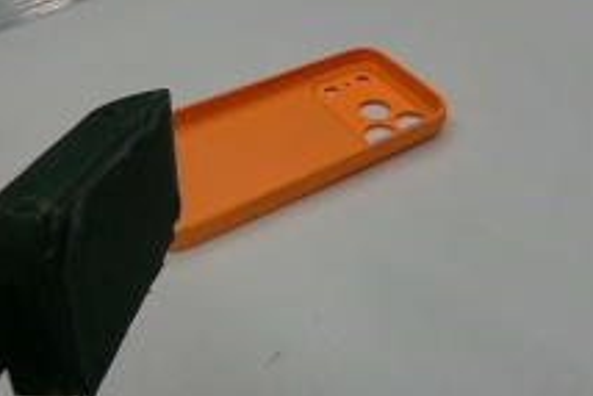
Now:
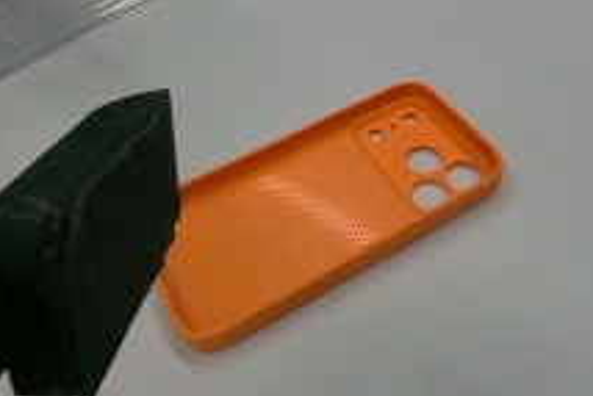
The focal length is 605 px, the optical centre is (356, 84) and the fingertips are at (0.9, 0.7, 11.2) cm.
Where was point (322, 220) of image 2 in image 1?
[279, 150]
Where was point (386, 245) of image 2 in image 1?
[336, 167]
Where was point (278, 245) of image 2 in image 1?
[237, 167]
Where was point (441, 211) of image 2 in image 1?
[388, 142]
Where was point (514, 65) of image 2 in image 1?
[457, 43]
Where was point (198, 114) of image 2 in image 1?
[164, 74]
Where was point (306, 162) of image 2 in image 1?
[266, 108]
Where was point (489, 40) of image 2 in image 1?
[435, 25]
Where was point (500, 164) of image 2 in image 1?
[443, 108]
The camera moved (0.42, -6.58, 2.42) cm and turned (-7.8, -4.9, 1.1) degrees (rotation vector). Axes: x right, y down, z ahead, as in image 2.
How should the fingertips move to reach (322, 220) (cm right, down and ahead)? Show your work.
In image 1: (279, 150)
Lens distortion: small
Corrected for the turn = (279, 150) rotated by (7.8, 4.9, -1.1) degrees = (332, 68)
Disparity in y = 68 - 220 = -152 px
Pixels from centre = 68 - 84 = -16 px
Depth = (focal length * move down - pixels from centre * move ahead) / disparity = (605 * (-6.58) - (-16) * 2.42) / (-152) = (-3980.9 - (-38.72)) / (-152) = -3942.18 / (-152) = 25.9 cm
Right of the camera = (x - centre x) * depth / focal length = (322 - 356) * 25.9 / 605 = -1.5 cm
Down from the camera = (y - centre y) * depth / focal length = (220 - 84) * 25.9 / 605 = 5.8 cm
Offset = (right, down, depth) - fingertips = (-1.5, 5.8, 25.9) - (0.9, 0.7, 11.2) = (-2.4, 5.1, 14.7) cm
Would closing now pinch that exact spot? no
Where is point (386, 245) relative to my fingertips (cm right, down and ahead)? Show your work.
In image 1: (336, 167)
Lens distortion: small
Corrected for the turn = (336, 167) rotated by (7.8, 4.9, -1.1) degrees = (389, 84)
Disparity in y = 84 - 245 = -161 px
Pixels from centre = 84 - 84 = 0 px
Depth = (focal length * move down - pixels from centre * move ahead) / disparity = (605 * (-6.58) - 0 * 2.42) / (-161) = (-3980.9 - 0) / (-161) = -3980.9 / (-161) = 24.7 cm
Right of the camera = (x - centre x) * depth / focal length = (386 - 356) * 24.7 / 605 = 1.2 cm
Down from the camera = (y - centre y) * depth / focal length = (245 - 84) * 24.7 / 605 = 6.6 cm
Offset = (right, down, depth) - fingertips = (1.2, 6.6, 24.7) - (0.9, 0.7, 11.2) = (0.3, 5.9, 13.5) cm
Would closing now pinch that exact spot? no
